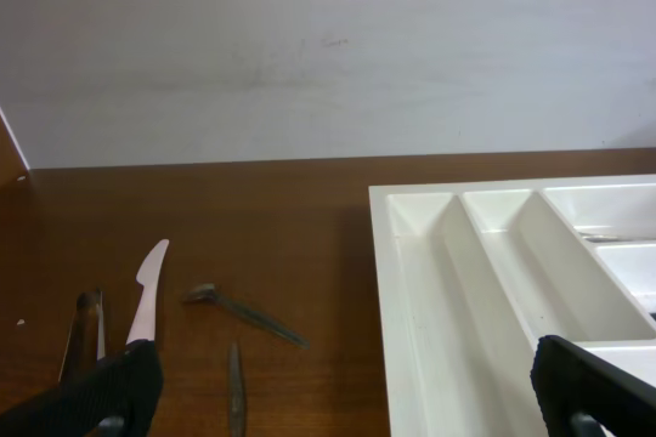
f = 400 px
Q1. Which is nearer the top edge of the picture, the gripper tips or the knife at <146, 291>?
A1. the knife at <146, 291>

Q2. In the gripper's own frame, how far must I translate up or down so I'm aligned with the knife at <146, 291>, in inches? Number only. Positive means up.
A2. -5.9

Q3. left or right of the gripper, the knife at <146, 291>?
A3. left

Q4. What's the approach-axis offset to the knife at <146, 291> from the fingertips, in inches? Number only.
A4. 9.0

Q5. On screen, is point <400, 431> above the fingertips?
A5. no

